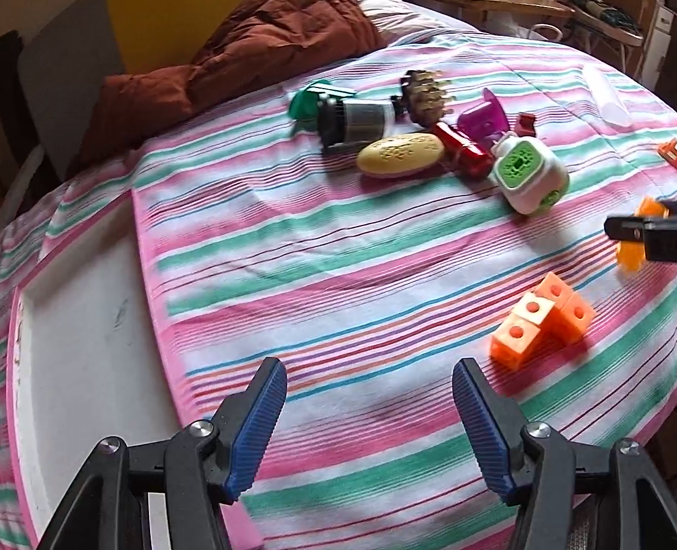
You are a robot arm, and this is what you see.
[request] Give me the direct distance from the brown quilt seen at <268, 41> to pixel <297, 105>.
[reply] 16.9 centimeters
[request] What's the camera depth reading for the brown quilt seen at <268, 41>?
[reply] 37.7 centimeters
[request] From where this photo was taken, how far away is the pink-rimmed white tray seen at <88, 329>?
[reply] 21.7 centimeters
